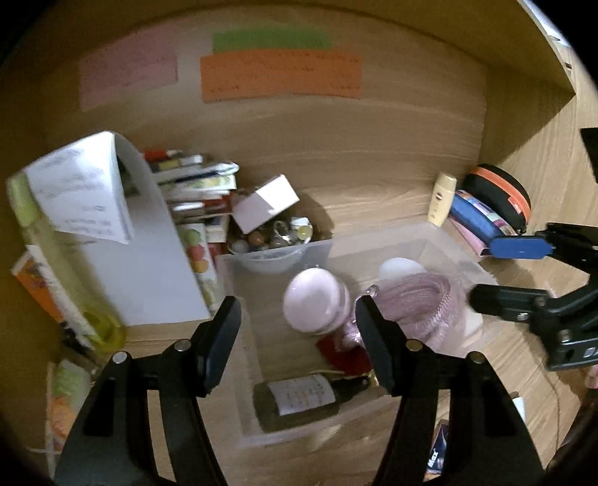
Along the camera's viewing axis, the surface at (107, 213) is 10.3 cm out.
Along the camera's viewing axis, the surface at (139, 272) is 18.4 cm out.
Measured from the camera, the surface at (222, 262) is 20.1 cm away.
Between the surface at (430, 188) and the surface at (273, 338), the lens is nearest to the surface at (273, 338).
